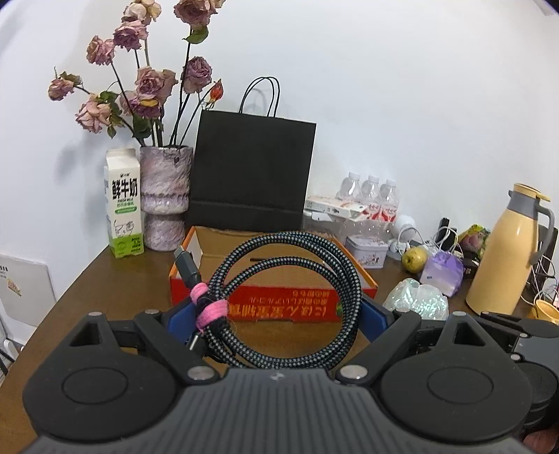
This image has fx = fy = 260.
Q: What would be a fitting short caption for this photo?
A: Robot gripper at a cluttered table
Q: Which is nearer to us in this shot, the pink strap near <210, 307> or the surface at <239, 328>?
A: pink strap near <210, 307>
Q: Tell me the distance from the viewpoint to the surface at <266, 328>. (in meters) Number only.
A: 0.382
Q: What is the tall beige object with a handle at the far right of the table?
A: A jug or pitcher
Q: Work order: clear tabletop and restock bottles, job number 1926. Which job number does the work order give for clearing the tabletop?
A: The work order gives job number 1926.
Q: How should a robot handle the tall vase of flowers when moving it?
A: Grip the vase itself and keep it upright, staying clear of the delicate blooms.
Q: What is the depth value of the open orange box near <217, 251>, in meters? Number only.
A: 0.581
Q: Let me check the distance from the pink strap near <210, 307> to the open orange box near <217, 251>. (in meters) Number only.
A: 0.471
